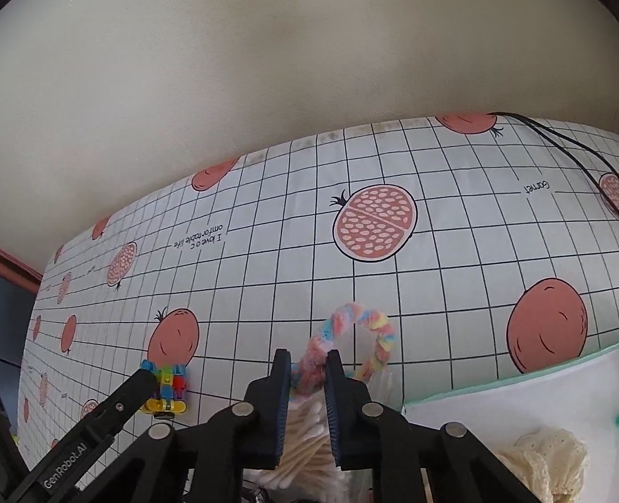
> Which has the lower depth value, the point at (211,134) or the point at (471,293)?
The point at (471,293).
> Range to the point at (179,68)? Roughly is fine.
241 millimeters.
> Let me know the depth of the point at (500,240). Roughly is fine.
154 millimeters.
> Is distance camera to the point at (133,314) smaller than 120 millimeters? (Y/N)
N.
> How far apart are the point at (133,314) and the point at (233,67) in real space, point to point? Roughly is fine.
286 millimeters.
> Which has the larger depth value, the point at (233,67) or the point at (149,336)?
The point at (233,67).
> Q: distance between the point at (211,134) and the point at (500,240)? Roughly is fine.
340 millimeters.
